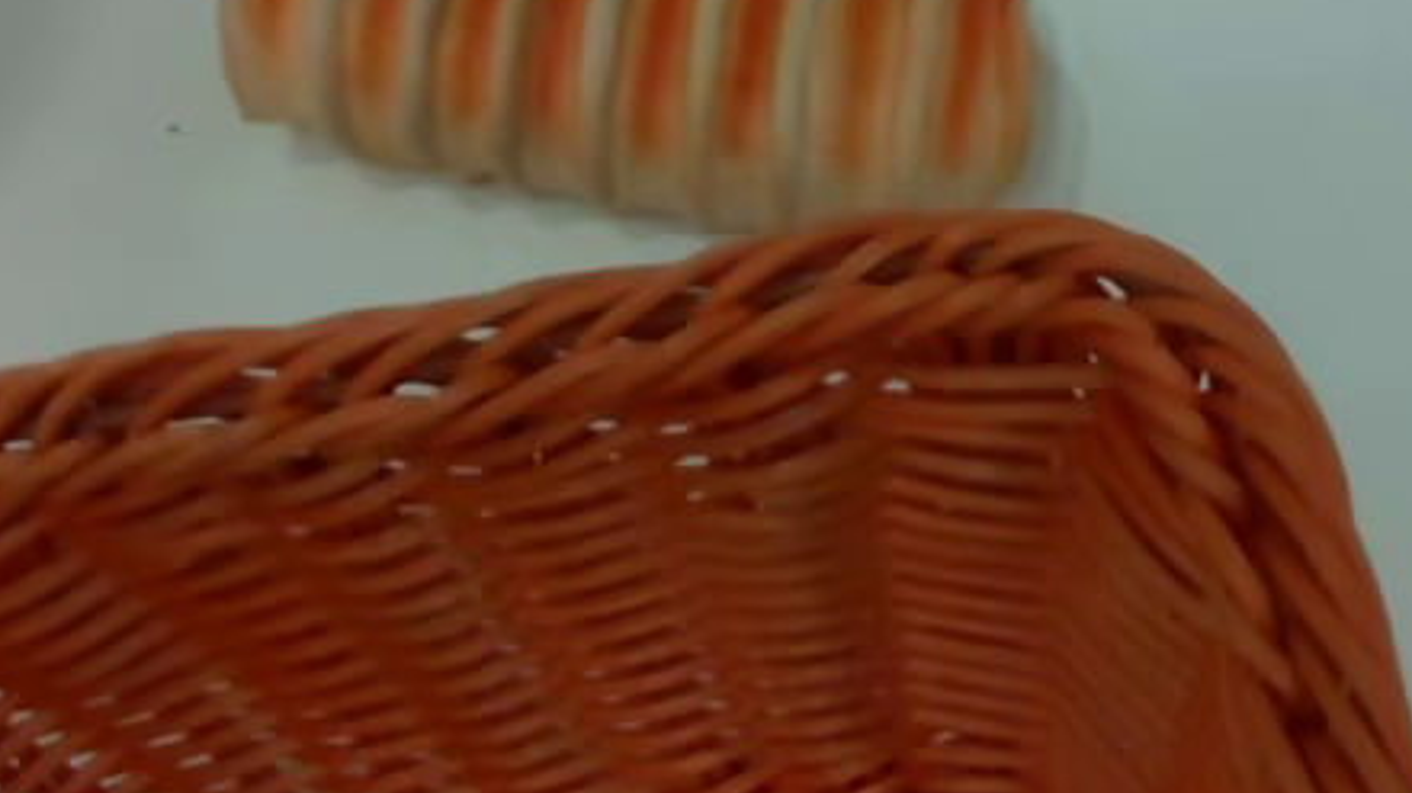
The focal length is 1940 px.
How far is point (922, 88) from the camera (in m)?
0.32
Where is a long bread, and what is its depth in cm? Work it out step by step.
Pixel: (630, 33)
Opposite edges: (223, 7), (1037, 92)
Size in the image = sqrt((1037 - 223)**2 + (92 - 7)**2) = 818 px
Actual size ~ 13.6 cm
Distance = focal length * actual size / size in the image = 1940 * 13.6 / 818 = 32.3 cm
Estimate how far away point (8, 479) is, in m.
0.20
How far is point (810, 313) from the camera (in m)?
0.21
